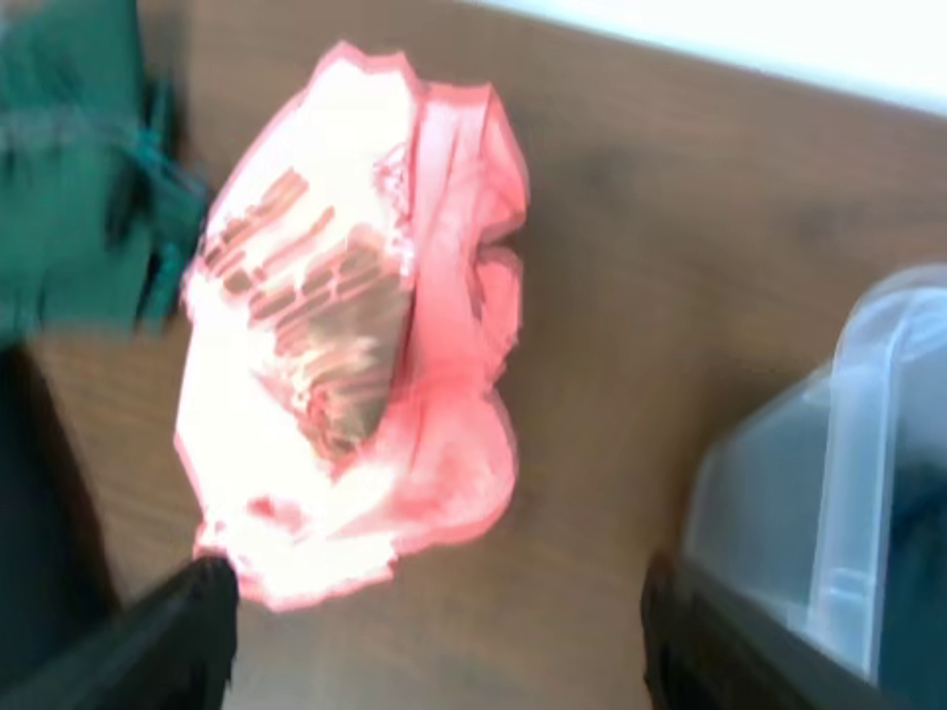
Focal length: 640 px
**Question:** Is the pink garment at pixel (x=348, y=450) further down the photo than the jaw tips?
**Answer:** No

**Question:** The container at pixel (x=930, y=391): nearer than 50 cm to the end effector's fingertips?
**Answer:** Yes

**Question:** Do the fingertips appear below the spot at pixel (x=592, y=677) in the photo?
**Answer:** No

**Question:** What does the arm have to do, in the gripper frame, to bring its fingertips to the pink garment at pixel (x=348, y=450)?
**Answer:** 2.7 cm to the left; 6.0 cm down; 12.1 cm forward

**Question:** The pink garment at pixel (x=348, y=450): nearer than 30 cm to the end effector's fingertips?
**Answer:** Yes

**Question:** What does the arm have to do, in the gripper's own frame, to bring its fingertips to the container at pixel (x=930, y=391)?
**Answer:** 15.8 cm to the right; 2.5 cm down; 10.3 cm forward

